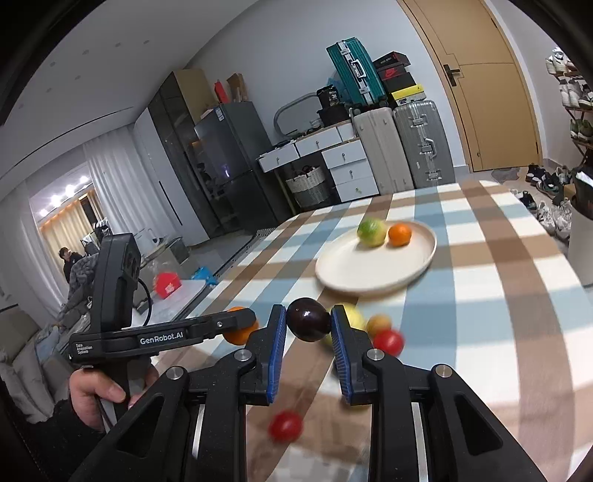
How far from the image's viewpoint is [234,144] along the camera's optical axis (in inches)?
85.25

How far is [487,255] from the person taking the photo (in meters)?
0.262

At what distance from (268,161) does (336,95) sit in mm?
1026

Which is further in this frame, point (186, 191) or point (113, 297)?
point (186, 191)

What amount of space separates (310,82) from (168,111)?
191.2 centimetres

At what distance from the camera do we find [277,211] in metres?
2.572

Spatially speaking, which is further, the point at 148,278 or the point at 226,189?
the point at 226,189

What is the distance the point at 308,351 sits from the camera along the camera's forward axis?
267 mm

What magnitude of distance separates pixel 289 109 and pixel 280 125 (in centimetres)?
23.3

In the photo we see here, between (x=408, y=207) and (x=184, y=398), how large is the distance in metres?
0.573

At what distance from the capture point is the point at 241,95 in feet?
7.229

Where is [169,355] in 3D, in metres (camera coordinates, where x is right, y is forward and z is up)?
(-0.271, 0.357, -0.195)

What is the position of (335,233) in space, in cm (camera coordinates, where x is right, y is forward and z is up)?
(6.8, 54.8, 5.5)

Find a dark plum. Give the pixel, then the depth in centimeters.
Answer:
(310,325), 12.3 centimeters

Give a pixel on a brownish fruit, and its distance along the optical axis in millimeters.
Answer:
(377, 323), 234 millimeters

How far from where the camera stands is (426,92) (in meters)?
1.748

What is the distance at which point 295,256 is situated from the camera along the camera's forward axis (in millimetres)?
521

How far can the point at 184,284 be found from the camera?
99.2 cm

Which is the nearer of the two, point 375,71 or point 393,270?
point 393,270
